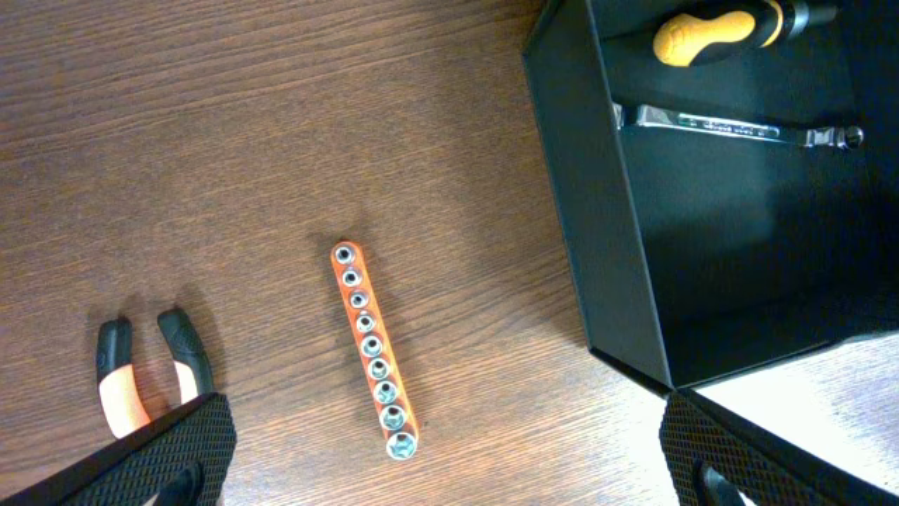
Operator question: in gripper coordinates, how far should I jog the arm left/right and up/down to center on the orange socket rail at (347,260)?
5.4 cm to the left, 3.7 cm down.
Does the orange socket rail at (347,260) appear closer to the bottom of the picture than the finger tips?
No.
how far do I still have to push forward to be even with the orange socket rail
Approx. 14.4 cm.
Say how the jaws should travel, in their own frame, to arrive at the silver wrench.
24.0 cm to the right, 1.4 cm up, 20.7 cm forward.
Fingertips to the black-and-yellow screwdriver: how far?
Approx. 25.7 cm.
